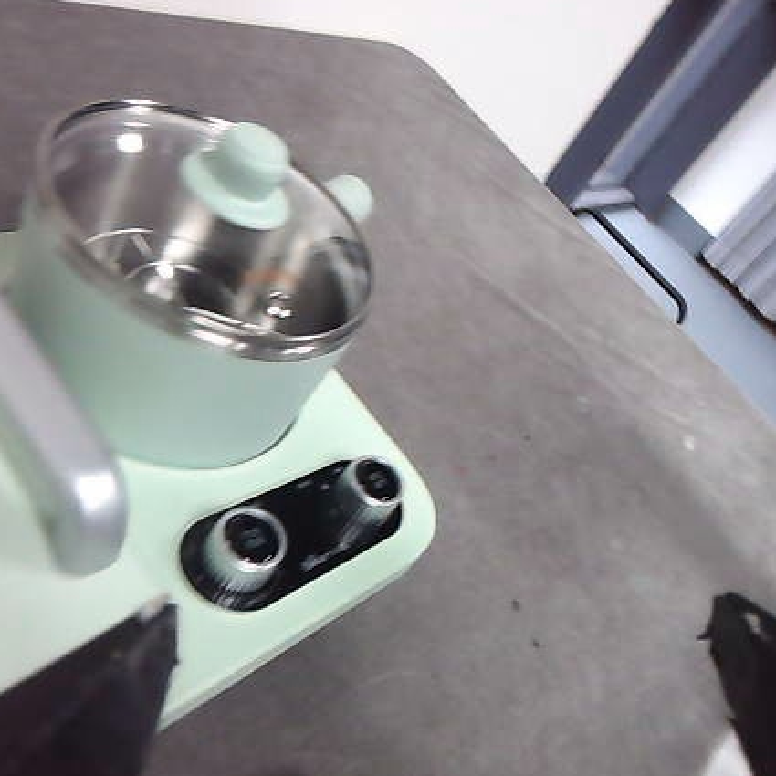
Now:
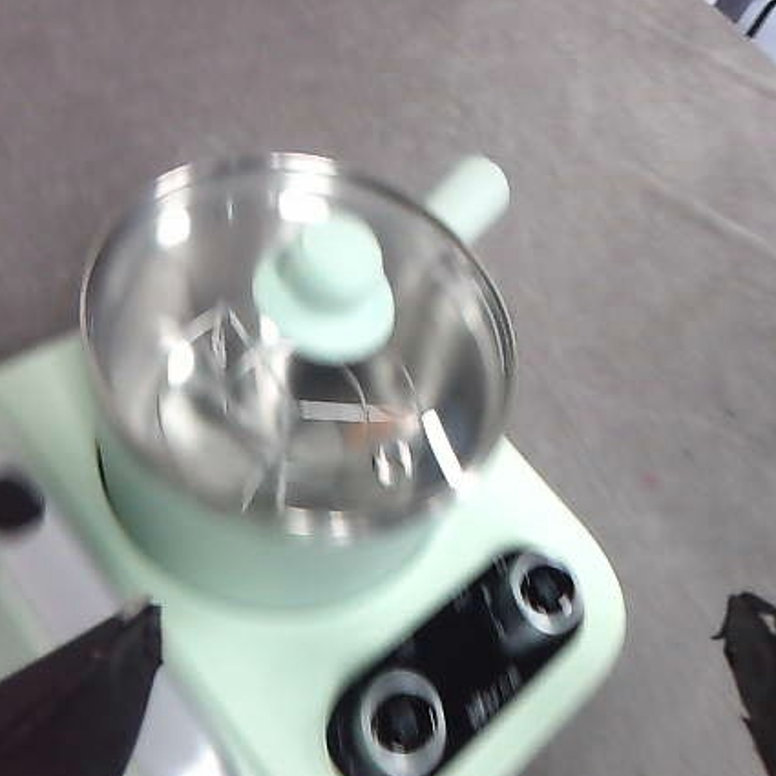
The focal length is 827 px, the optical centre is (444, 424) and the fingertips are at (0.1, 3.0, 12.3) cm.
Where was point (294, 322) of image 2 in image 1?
[211, 194]
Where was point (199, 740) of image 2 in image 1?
[99, 457]
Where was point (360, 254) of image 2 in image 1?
[273, 156]
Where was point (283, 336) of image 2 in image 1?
[203, 201]
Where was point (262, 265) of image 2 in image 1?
[190, 157]
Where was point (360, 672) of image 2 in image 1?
[214, 514]
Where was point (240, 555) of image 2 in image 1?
[140, 360]
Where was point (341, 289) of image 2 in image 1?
[257, 167]
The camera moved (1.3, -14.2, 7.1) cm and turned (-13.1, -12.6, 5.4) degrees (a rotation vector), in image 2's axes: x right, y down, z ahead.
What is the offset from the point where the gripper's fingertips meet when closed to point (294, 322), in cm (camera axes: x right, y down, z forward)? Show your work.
Match in image 1: (211, 194)
Lens distortion: small
Without the rotation = (211, 194) rotated by (13.1, 12.6, -5.4) degrees = (356, 3)
Parallax in y = 3 - 322 = -319 px
Pixels from centre = 3 - 424 = -421 px
Depth = (focal length · move down - pixels from centre · move ahead) / parallax = (827 · (-14.2) - (-421) · 7.1) / (-319) = (-11743.4 - (-2989.1)) / (-319) = -8754.3 / (-319) = 27.4 cm
Right of the camera = (x - centre x) · depth / focal length = (294 - 444) · 27.4 / 827 = -5.0 cm
Down from the camera = (y - centre y) · depth / focal length = (322 - 424) · 27.4 / 827 = -3.4 cm
From the fingertips = (right, down, depth) - fingertips = (-5.0, -3.4, 27.4) - (0.1, 3.0, 12.3) = (-5.1, -6.4, 15.1) cm
If I closed now, would that point be between the fingertips? no
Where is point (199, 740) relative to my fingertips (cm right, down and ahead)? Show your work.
Match in image 1: (99, 457)
Lens distortion: small
Without the rotation = (99, 457) rotated by (13.1, 12.6, -5.4) degrees = (291, 292)
Parallax in y = 292 - 740 = -448 px
Pixels from centre = 292 - 424 = -132 px
Depth = (focal length · move down - pixels from centre · move ahead) / parallax = (827 · (-14.2) - (-132) · 7.1) / (-448) = (-11743.4 - (-937.2)) / (-448) = -10806.2 / (-448) = 24.1 cm
Right of the camera = (x - centre x) · depth / focal length = (199 - 444) · 24.1 / 827 = -7.1 cm
Down from the camera = (y - centre y) · depth / focal length = (740 - 424) · 24.1 / 827 = 9.2 cm
From the fingertips = (right, down, depth) - fingertips = (-7.1, 9.2, 24.1) - (0.1, 3.0, 12.3) = (-7.2, 6.2, 11.8) cm
If I closed now, would that point be between the fingertips? no
